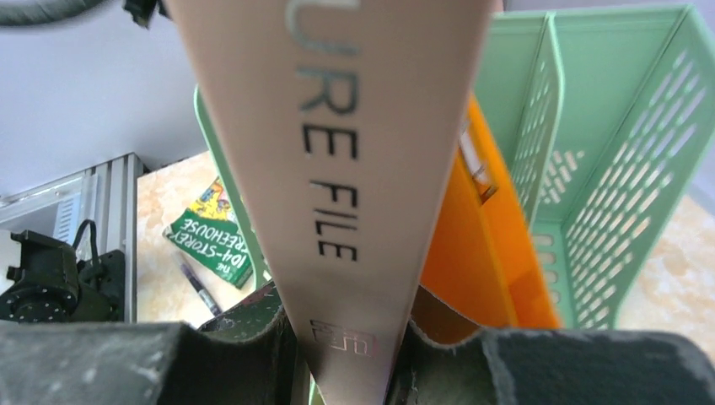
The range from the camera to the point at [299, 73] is 0.040 m.
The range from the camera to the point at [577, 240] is 0.372 m.
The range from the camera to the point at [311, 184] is 0.052 m.
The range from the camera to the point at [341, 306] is 0.075 m.
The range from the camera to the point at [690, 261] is 0.401 m.
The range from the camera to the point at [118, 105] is 0.580 m.
